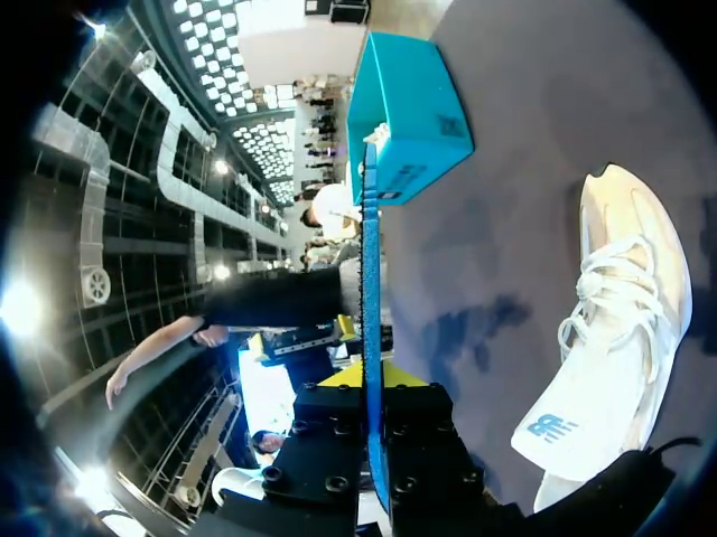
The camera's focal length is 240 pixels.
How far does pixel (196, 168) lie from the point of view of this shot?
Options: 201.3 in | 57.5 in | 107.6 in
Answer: 201.3 in
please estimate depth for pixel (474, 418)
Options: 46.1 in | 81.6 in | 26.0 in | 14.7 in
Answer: 14.7 in
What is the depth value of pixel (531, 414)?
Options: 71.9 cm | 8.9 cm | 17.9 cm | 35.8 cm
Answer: 8.9 cm
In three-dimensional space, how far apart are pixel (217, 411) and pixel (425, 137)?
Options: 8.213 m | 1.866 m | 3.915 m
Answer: 8.213 m
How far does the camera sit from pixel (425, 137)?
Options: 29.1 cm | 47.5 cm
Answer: 29.1 cm
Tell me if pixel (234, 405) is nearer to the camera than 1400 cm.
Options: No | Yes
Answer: Yes
